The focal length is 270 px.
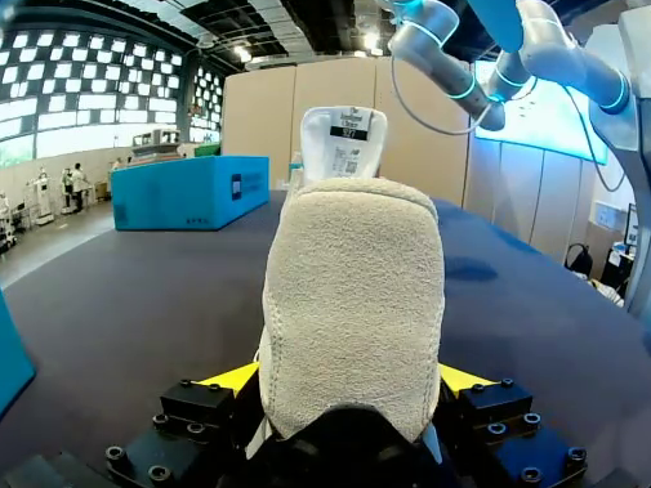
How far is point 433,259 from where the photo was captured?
0.078 metres

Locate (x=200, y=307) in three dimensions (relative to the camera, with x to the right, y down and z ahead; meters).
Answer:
(-0.119, 0.057, 0.233)

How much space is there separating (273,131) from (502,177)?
83.74 inches

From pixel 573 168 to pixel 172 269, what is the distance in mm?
2937

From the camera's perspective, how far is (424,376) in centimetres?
7.3

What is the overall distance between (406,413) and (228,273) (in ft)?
0.915

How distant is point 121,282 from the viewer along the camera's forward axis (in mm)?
271

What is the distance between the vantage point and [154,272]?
0.302 meters

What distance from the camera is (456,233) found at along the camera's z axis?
514 millimetres

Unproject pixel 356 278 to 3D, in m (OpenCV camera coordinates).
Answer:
(0.009, 0.010, 0.076)

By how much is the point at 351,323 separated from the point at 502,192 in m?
2.477

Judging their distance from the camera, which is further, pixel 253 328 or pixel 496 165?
pixel 496 165

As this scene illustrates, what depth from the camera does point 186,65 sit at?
17.796ft

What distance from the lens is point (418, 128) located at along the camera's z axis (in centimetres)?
203.4

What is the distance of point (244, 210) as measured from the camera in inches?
24.55

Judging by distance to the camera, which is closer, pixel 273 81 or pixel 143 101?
pixel 273 81

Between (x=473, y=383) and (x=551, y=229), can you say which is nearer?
(x=473, y=383)

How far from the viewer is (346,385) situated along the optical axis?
0.235ft

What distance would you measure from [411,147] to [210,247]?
208.8 centimetres

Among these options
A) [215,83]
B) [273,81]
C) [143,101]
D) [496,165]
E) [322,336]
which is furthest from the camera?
[215,83]

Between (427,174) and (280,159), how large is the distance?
1364mm

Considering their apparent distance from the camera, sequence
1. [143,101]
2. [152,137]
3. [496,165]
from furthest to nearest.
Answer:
1. [143,101]
2. [152,137]
3. [496,165]

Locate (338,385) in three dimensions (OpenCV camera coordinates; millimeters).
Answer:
(3, 41, 72)
